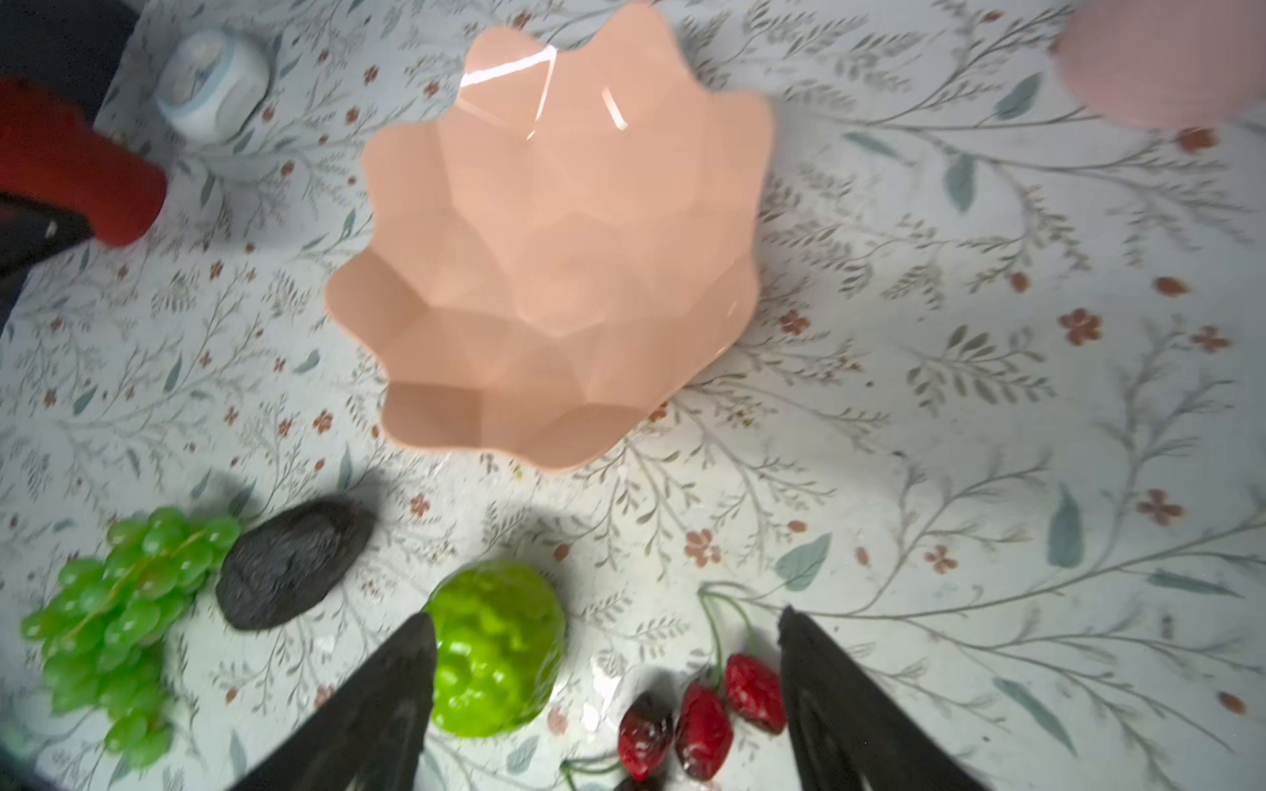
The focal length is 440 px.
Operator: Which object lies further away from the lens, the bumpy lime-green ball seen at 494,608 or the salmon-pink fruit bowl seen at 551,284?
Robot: the salmon-pink fruit bowl
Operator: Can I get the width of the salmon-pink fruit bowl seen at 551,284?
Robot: 23.4 cm
